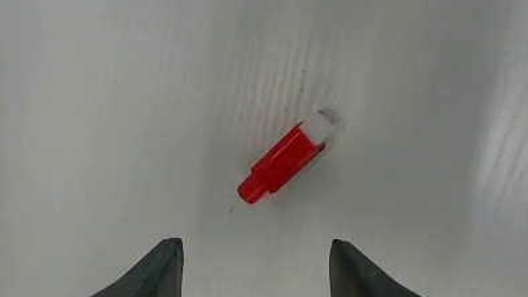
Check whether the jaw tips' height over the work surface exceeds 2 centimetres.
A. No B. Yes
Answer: B
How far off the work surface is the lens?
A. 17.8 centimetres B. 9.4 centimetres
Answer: A
